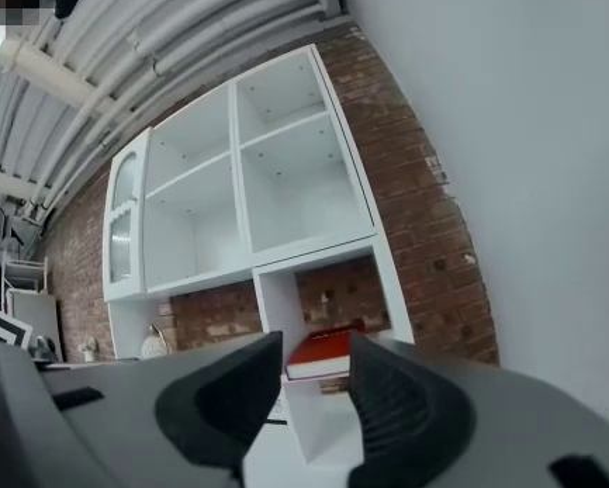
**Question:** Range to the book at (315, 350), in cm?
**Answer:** 46.1 cm

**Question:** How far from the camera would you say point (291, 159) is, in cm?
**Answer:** 64.4 cm

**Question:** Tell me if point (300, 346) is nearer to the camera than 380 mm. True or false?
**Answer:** false

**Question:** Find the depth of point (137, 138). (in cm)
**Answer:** 72.4 cm

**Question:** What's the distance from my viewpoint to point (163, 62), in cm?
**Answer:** 88.4 cm

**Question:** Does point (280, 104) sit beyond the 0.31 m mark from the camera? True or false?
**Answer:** true

